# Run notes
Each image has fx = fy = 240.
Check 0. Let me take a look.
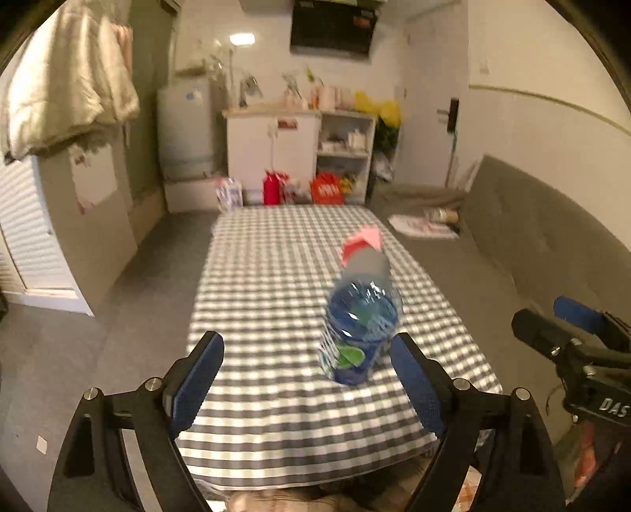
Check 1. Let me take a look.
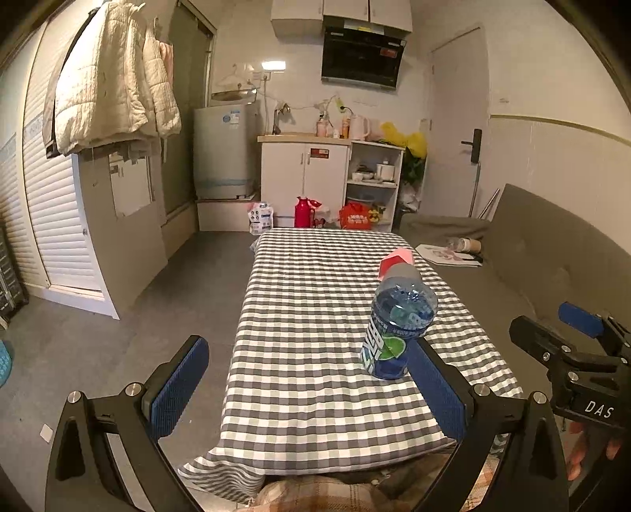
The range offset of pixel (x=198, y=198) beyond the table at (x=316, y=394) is 1.62 m.
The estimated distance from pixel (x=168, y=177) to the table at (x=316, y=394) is 1.74 m.
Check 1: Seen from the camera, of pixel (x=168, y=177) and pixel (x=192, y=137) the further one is pixel (x=192, y=137).
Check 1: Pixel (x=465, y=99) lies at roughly 1.19 m from the camera.
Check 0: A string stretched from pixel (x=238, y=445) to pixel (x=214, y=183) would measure 1.88 m.
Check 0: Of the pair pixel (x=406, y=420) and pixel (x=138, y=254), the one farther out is pixel (x=138, y=254).
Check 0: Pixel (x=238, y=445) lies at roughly 0.18 m from the camera.
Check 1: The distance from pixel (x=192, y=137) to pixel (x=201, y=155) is 0.23 m.
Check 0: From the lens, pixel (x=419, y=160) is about 1.66 m away.
